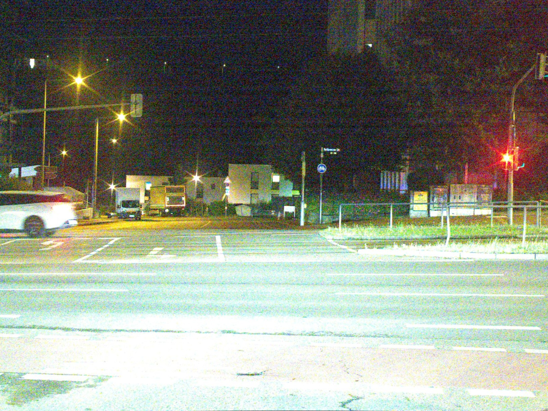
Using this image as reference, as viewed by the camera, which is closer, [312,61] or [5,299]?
[5,299]

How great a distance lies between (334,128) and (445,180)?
719cm

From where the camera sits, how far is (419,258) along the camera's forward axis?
961 inches

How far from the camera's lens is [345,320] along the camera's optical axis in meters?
14.0

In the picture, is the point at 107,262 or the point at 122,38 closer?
the point at 107,262

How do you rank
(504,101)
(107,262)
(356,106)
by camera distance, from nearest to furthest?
(107,262) < (504,101) < (356,106)

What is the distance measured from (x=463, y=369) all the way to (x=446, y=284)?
27.8ft

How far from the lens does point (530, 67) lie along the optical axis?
50.8m

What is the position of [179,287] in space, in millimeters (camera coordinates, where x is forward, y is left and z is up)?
(17871, 1429, -1245)

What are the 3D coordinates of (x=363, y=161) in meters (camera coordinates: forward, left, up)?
(59.18, -4.50, 2.21)

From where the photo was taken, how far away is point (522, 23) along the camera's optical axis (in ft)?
183

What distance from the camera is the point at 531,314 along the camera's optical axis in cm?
1482

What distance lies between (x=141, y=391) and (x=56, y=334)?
3.53m

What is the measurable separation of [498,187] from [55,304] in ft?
130

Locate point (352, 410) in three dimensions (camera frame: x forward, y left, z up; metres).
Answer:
(8.41, -0.56, -1.46)

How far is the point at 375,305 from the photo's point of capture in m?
15.8

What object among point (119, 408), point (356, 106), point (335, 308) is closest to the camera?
point (119, 408)

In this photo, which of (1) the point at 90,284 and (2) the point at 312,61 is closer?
(1) the point at 90,284

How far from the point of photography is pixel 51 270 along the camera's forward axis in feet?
71.1

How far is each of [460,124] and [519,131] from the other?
3.79 metres

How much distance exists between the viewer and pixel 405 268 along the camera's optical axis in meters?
21.4

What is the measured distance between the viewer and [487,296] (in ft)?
55.8

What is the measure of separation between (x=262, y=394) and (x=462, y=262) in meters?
14.6
